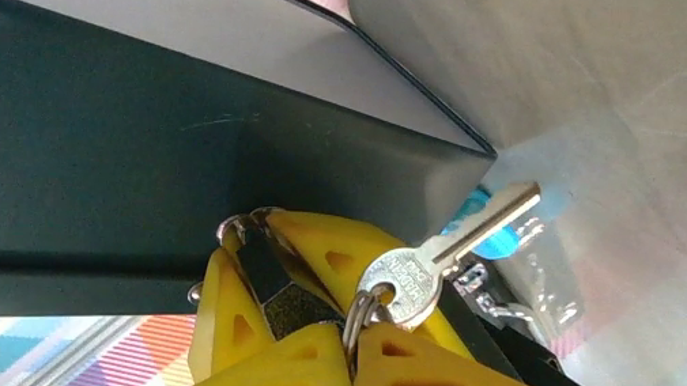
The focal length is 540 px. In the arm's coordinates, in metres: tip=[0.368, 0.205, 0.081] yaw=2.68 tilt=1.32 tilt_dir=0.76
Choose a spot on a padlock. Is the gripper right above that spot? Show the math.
Padlock: at (265, 283)
Spot straight below the gripper: (654, 127)
Offset right in the picture ≈ -0.017 m
Offset up in the picture ≈ -0.018 m
Picture right, in the arm's axes = (cos(yaw), sin(yaw)) = (cos(2.68), sin(2.68)) = (-0.895, 0.445)
Picture up, in the arm's axes = (-sin(yaw), cos(yaw)) = (-0.445, -0.895)
Move = offset right × picture right + offset up × picture up = -0.017 × (-0.895, 0.445) + (-0.018) × (-0.445, -0.895) = (0.023, 0.009) m
Goal = tip + move = (0.368, 0.205) + (0.023, 0.009) = (0.391, 0.214) m
Length of the move = √(0.023² + 0.009²) = 0.025 m
Lined up (within 0.02 m)? 0.025 ≥ 0.02, so no
